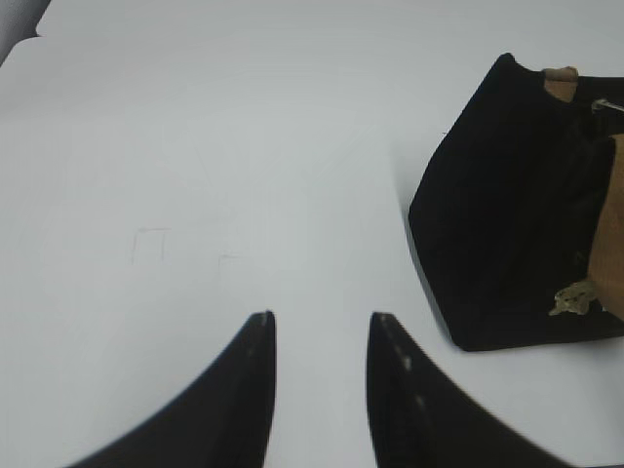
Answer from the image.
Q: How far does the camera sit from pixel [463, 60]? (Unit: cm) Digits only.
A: 71.4
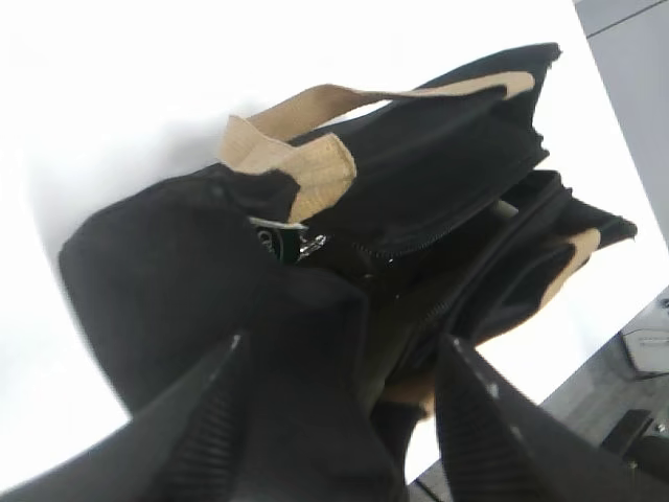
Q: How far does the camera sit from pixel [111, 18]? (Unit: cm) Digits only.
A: 33.8
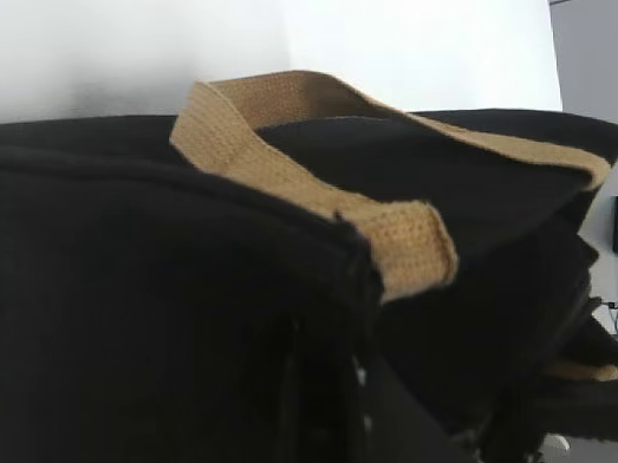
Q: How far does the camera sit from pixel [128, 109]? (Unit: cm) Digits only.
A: 28.1
